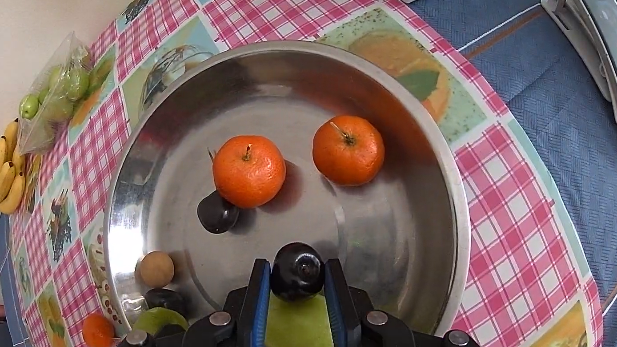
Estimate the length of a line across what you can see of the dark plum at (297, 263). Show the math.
Physical size ≈ 2.6 cm
Edges: (297, 242), (297, 299)
Apparent size = 299 − 242 = 57 px
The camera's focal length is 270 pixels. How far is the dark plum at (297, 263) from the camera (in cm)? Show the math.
Depth = focal length × physical size ÷ apparent size = 270 × 2.6 ÷ 57 = 12.3 cm
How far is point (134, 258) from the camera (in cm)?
18.5
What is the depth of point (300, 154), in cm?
16.7
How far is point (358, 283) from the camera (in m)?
0.145
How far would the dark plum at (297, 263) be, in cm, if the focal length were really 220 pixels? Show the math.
Depth = focal length × physical size ÷ apparent size = 220 × 2.6 ÷ 57 = 10.0 cm
